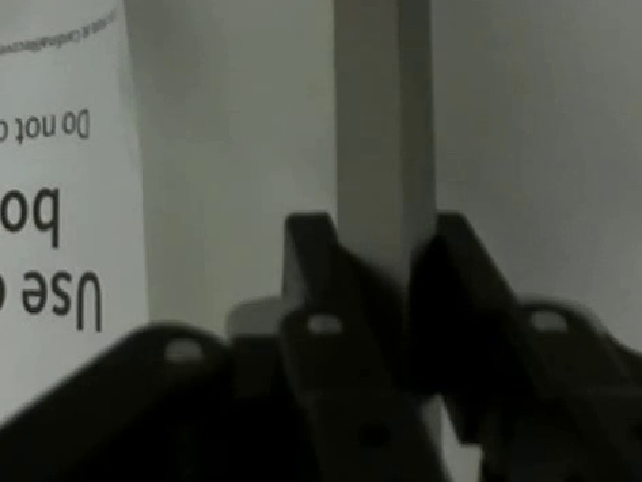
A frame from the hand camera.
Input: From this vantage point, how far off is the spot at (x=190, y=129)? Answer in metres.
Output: ~0.227 metres
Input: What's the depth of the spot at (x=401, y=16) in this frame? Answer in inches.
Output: ~6.4 inches
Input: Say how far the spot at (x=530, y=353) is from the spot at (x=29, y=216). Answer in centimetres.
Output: ~16.3 centimetres
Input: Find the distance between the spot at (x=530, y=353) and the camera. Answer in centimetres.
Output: ~12.7 centimetres
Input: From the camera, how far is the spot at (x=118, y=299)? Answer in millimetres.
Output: ~238 millimetres
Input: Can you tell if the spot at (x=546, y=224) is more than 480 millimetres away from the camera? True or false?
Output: False
